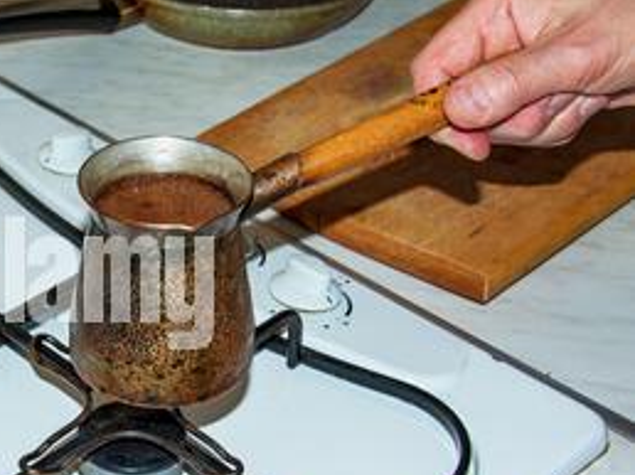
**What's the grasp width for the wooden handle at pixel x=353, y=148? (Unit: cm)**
2.1

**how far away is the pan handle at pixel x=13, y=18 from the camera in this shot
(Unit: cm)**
138.8

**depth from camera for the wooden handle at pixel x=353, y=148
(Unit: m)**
1.092

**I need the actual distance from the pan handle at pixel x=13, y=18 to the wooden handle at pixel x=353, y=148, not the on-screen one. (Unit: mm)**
352

